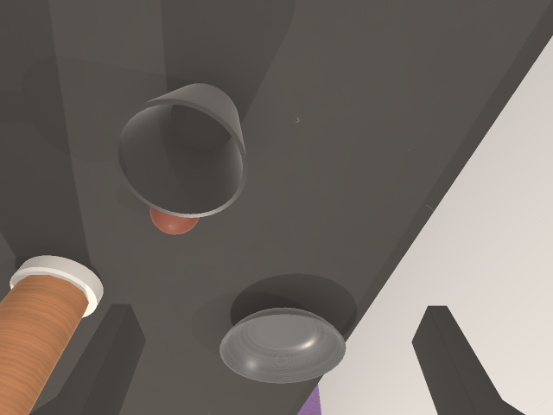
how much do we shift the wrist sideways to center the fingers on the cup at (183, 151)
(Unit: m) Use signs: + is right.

-0.077

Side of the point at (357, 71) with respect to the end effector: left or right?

right

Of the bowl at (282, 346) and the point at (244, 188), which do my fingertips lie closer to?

point at (244, 188)

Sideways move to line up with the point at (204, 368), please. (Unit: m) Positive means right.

-0.113

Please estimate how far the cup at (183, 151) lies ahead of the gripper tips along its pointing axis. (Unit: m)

0.170

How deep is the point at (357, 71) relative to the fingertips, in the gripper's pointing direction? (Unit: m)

0.188

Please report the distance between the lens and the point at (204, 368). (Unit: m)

0.485

